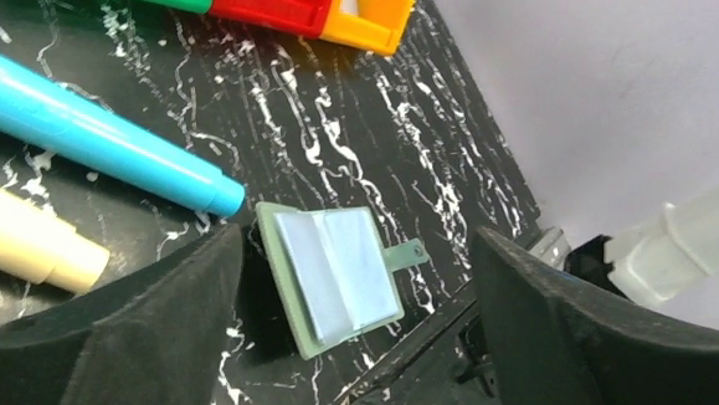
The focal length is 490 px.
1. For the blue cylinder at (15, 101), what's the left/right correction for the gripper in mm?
Left by 168 mm
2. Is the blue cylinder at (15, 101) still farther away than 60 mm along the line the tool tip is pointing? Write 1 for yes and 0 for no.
1
